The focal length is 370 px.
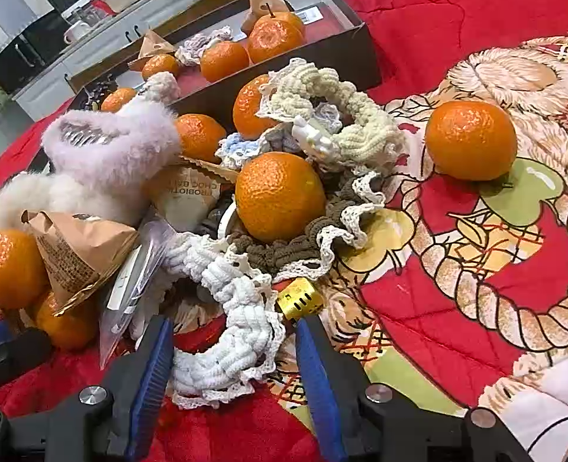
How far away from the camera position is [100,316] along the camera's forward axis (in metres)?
0.138

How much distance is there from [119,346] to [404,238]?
12.5 centimetres

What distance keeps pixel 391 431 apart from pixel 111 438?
58 mm

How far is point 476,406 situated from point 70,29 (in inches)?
84.78

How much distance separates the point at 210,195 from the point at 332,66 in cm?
10.4

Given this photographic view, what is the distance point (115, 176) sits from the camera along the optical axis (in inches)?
5.55

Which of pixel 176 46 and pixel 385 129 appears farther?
pixel 176 46

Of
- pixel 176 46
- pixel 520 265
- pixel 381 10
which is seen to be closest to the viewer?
pixel 520 265

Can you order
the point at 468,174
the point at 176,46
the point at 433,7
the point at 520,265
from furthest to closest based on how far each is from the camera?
the point at 176,46
the point at 433,7
the point at 468,174
the point at 520,265

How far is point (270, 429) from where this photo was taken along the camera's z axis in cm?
10.6

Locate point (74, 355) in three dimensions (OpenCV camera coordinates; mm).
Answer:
(-108, 66, 160)

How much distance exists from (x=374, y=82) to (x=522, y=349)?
168 millimetres

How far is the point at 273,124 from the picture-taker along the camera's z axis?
162 millimetres

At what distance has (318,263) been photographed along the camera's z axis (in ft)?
0.429

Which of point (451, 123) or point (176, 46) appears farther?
point (176, 46)

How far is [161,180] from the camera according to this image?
0.155 meters

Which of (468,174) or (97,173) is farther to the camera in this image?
(97,173)

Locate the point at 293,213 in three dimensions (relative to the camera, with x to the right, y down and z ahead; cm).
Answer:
(0.4, -0.6, 13.4)

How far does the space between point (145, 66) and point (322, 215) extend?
0.930ft

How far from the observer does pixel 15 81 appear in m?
1.513

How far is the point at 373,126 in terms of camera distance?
0.470 feet

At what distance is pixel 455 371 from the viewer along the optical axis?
9.6 cm

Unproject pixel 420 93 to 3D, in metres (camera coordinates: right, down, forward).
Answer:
(0.078, -0.075, 0.183)
